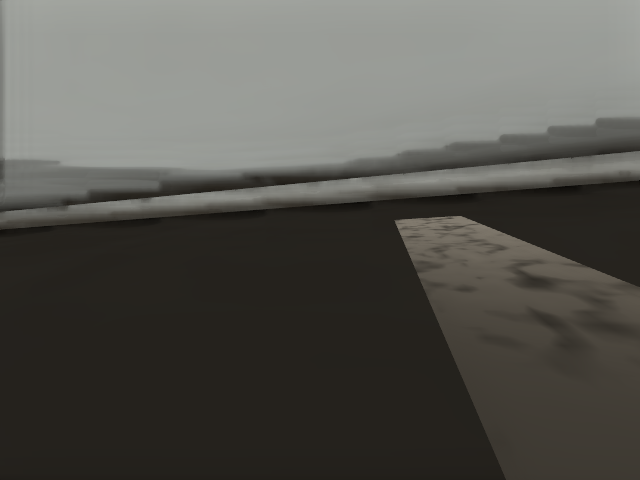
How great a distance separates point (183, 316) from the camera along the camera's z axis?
0.175m

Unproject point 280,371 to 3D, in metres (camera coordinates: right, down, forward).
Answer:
(-0.016, 0.053, 0.113)

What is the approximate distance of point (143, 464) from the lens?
0.078 metres

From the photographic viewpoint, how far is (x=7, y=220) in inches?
63.16

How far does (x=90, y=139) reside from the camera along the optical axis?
0.118 m

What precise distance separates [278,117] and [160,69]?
0.053m

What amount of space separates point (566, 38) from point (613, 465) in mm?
101

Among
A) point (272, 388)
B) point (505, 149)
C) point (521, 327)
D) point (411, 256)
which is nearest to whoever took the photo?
point (272, 388)

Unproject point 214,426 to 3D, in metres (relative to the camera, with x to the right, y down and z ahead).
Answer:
(-0.034, 0.059, 0.089)

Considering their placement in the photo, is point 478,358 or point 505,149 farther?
point 505,149

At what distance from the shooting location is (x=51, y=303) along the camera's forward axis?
0.223 metres

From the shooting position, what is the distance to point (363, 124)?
137mm

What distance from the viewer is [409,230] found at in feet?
1.327

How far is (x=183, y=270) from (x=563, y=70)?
31.0 cm

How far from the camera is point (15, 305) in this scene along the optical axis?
22.6 centimetres

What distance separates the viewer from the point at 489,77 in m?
0.086

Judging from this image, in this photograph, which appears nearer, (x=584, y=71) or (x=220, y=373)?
(x=584, y=71)

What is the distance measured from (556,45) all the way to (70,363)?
0.707ft

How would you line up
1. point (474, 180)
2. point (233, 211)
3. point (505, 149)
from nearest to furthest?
1. point (505, 149)
2. point (474, 180)
3. point (233, 211)

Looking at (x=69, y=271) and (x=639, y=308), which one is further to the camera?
(x=69, y=271)

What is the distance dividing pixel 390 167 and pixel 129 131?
51.6cm

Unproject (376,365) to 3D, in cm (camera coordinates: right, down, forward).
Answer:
(2.3, 5.0, 11.1)

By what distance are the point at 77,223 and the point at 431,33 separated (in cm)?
196.9
